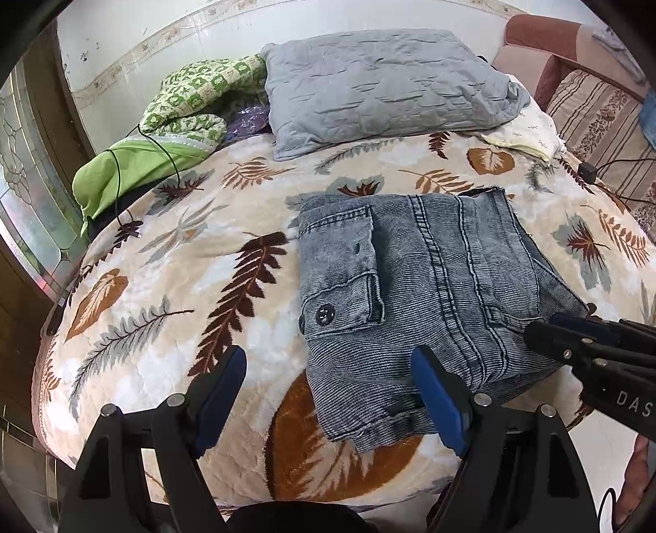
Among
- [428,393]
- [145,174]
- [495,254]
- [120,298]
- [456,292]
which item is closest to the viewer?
[428,393]

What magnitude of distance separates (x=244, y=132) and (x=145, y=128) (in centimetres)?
27.9

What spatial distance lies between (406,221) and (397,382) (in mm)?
131

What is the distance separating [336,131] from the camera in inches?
19.29

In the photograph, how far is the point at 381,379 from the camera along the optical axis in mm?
126

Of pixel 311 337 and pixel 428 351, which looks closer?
pixel 428 351

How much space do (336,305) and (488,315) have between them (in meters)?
0.103

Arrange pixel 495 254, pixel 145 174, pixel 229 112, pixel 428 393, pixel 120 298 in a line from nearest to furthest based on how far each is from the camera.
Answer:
1. pixel 428 393
2. pixel 495 254
3. pixel 120 298
4. pixel 145 174
5. pixel 229 112

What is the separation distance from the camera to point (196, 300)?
0.800 feet

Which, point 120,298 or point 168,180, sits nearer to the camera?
point 120,298

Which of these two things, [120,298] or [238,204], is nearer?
[120,298]

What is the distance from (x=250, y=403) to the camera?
6.65 inches

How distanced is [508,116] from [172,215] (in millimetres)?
785

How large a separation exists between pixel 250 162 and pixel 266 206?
0.674 ft

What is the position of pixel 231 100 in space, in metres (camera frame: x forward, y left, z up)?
(0.628, 0.296, 0.520)

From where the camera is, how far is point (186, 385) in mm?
179

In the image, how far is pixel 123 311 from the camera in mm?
253

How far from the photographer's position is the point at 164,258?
31.7 cm

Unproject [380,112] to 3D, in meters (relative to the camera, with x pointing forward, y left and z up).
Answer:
(0.458, -0.111, 0.328)

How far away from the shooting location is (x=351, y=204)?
235 millimetres

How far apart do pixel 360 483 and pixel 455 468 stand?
0.077m

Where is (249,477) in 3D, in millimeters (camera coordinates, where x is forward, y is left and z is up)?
(139, 61, -162)

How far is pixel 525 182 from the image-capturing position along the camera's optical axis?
0.334 metres
